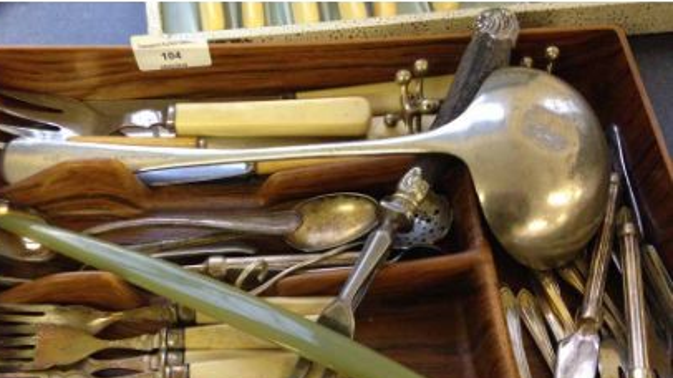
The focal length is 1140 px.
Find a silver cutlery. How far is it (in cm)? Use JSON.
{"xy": [459, 143], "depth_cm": 52.8}
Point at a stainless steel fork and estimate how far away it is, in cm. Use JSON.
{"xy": [85, 345], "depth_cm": 50.7}
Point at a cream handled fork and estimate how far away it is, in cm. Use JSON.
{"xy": [196, 116], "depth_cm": 56.2}
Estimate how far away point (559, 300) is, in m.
0.53
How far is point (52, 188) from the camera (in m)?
0.54
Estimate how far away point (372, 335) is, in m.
0.54
